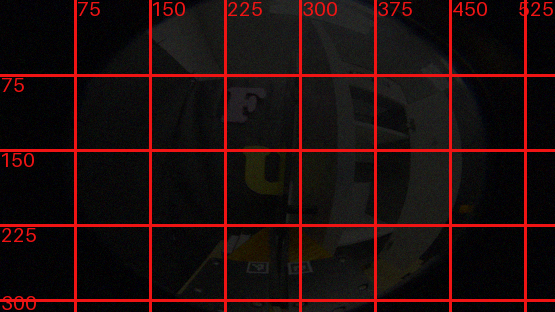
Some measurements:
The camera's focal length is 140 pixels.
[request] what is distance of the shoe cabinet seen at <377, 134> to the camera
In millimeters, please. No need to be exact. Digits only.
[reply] 434
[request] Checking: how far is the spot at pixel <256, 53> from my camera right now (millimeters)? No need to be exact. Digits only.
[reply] 1614
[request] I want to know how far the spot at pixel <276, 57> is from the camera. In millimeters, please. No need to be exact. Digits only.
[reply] 1683
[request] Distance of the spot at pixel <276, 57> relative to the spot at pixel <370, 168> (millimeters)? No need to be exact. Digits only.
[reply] 2255
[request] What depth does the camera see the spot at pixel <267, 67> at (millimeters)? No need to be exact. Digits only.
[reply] 1969
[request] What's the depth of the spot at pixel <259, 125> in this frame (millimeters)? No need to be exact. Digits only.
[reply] 893
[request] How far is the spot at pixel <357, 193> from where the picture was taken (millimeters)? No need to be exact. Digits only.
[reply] 641
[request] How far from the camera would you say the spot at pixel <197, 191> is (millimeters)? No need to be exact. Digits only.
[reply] 725
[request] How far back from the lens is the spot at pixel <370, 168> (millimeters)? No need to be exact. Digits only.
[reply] 658
